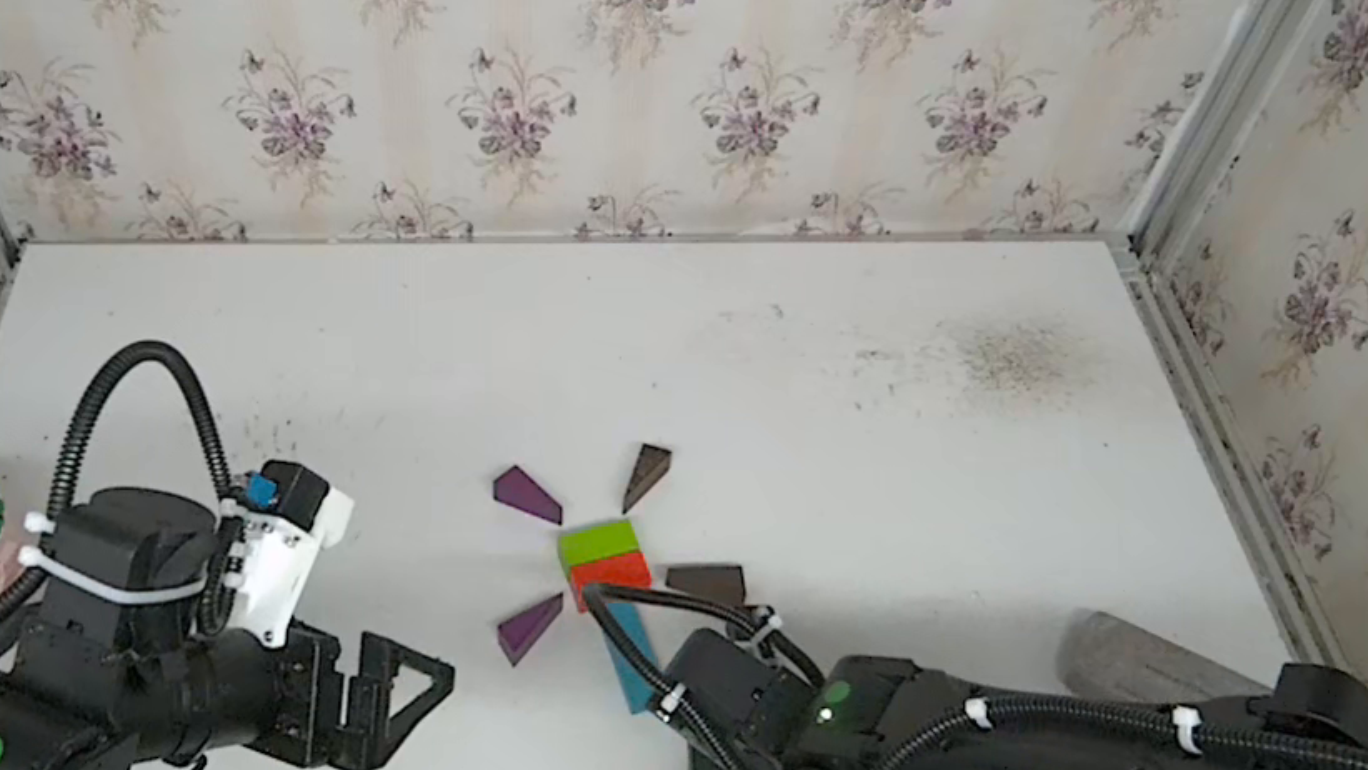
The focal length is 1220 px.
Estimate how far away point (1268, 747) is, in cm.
48.0
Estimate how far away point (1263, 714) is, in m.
0.483
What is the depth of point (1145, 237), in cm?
125.2
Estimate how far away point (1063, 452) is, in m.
1.073
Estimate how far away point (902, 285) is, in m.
1.228
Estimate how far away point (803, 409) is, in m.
1.109
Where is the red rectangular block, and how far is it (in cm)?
(582, 545), 100.5 cm
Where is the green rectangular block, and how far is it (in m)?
(599, 542), 0.999 m
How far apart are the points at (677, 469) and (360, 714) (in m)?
0.502
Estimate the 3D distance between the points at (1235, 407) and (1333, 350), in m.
0.138
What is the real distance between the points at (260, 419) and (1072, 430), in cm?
73.0
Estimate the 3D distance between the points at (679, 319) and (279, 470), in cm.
60.3
